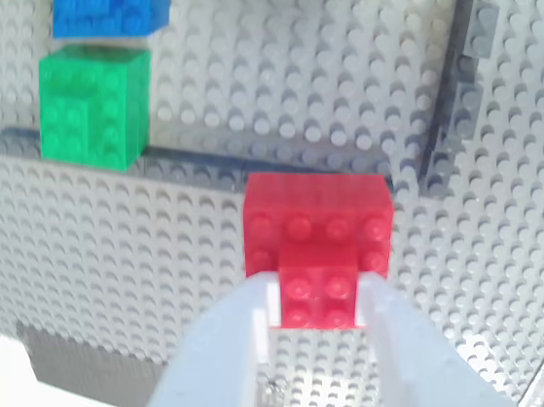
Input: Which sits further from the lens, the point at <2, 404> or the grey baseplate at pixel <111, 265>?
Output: the point at <2, 404>
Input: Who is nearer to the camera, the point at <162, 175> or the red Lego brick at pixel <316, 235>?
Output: the red Lego brick at pixel <316, 235>
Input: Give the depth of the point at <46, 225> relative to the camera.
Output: 0.200 metres
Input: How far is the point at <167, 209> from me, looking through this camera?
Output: 0.188 metres
